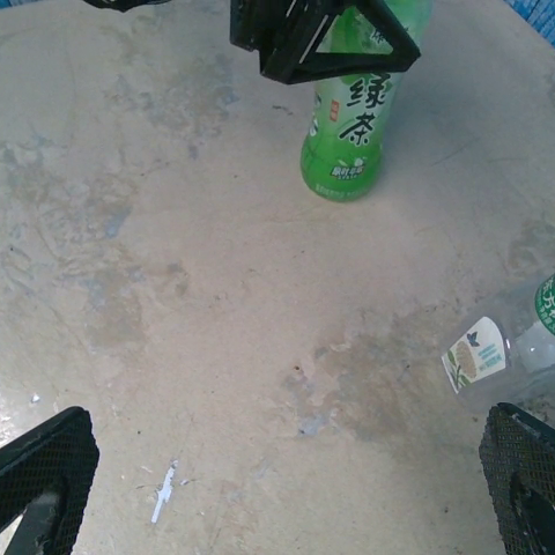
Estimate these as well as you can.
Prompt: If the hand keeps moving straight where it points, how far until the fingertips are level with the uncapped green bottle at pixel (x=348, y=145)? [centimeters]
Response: 27.6 centimeters.

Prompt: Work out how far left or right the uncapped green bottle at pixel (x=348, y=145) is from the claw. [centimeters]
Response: Right: 4.5 centimeters.

